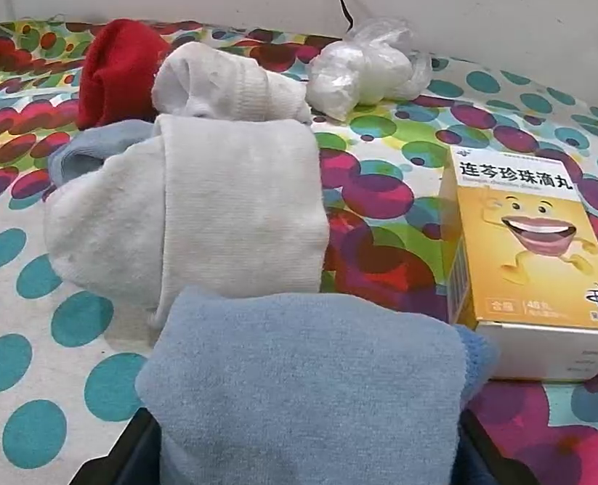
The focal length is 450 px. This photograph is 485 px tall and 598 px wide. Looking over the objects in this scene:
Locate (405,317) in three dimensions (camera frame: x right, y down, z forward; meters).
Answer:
(0.024, 0.017, 0.097)

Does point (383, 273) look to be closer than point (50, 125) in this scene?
Yes

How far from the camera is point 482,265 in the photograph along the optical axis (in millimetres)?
121

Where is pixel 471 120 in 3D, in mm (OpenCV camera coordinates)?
(98, -72, 238)

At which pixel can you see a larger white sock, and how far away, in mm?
(196, 215), 114 mm

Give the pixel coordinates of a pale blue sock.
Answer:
(80, 153)

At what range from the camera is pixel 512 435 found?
11.3 centimetres

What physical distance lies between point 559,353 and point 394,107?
174mm

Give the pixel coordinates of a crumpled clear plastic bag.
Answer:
(367, 70)

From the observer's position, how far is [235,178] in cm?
11.9

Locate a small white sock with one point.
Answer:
[225, 88]

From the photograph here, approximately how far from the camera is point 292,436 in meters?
0.083

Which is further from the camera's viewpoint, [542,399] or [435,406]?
[542,399]

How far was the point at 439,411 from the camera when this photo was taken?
0.084 meters

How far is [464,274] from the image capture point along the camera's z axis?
0.125 metres

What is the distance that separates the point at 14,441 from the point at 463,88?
11.78 inches

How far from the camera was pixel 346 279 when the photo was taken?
0.512 feet

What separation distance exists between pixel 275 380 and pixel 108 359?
7.3cm

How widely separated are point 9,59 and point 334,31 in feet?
1.012

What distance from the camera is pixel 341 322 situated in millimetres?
94

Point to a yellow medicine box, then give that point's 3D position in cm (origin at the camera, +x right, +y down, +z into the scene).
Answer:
(530, 251), at (7.0, 0.1, 12.4)

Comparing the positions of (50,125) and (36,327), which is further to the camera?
(50,125)

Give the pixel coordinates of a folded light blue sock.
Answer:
[305, 425]
